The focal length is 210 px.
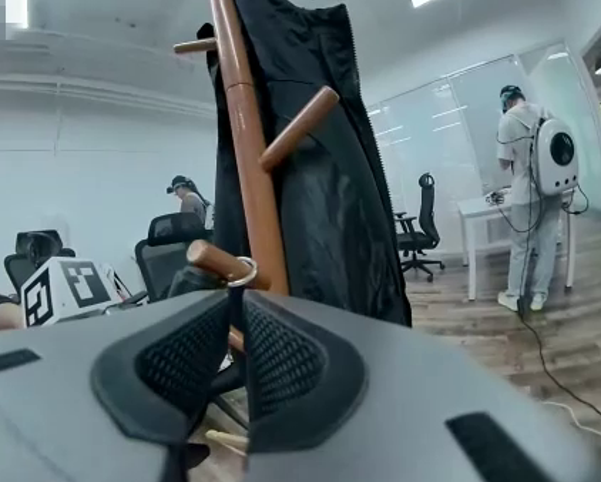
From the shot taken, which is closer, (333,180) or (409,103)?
(333,180)

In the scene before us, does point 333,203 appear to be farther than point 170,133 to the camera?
No

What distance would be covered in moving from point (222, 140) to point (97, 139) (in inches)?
117.58

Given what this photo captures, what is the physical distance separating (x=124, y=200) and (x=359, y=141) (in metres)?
2.928

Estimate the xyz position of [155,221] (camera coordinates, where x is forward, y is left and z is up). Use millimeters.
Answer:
(1052, 817, 79)

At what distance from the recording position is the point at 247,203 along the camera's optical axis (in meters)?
0.203

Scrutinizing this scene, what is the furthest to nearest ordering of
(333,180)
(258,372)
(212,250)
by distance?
1. (333,180)
2. (212,250)
3. (258,372)

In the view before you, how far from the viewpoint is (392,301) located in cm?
23.3

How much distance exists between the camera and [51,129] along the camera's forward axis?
118.8cm

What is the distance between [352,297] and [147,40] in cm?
376.3

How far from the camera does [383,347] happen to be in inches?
2.86

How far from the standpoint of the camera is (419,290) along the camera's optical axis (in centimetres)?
227.4

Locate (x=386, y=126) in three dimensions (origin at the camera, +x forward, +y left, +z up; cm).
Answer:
(312.1, -144.4, 170.4)

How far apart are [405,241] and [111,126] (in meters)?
3.982

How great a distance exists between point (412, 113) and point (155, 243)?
3.662 meters

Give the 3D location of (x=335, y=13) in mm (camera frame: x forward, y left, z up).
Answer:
(175, -63, 259)

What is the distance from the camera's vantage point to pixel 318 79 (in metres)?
0.211

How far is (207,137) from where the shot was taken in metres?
3.031

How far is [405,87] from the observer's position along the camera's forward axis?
2.782 meters

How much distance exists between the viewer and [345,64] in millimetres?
209

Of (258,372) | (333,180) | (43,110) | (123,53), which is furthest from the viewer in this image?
(123,53)

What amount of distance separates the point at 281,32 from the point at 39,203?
2957 mm
